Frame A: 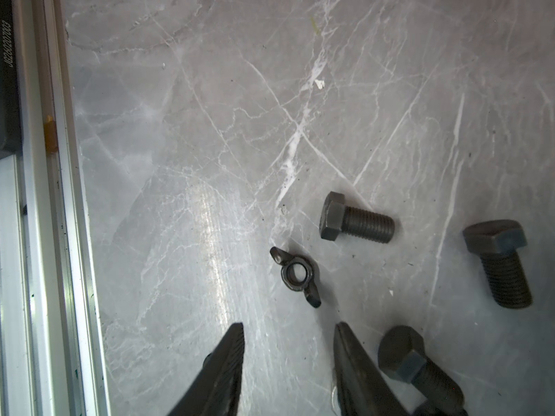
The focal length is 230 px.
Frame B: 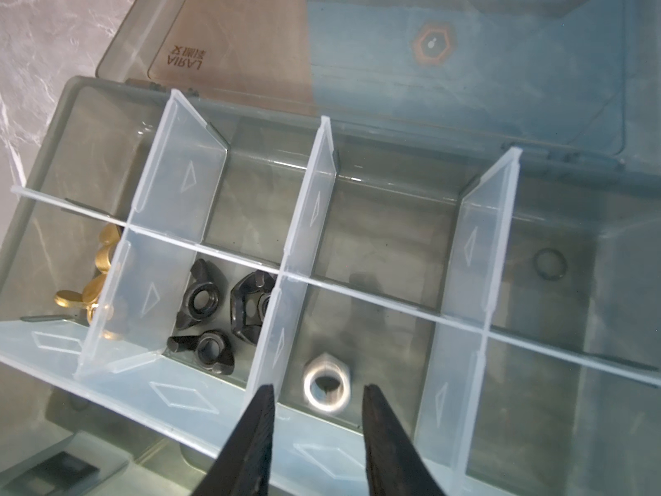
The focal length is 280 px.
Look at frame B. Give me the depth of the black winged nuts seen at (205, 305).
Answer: Roughly 0.160 metres.
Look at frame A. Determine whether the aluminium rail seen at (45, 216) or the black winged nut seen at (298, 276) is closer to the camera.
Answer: Pretty sure it's the black winged nut.
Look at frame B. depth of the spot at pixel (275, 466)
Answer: Depth: 0.100 metres.
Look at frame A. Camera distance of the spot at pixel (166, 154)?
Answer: I'd say 0.180 metres.
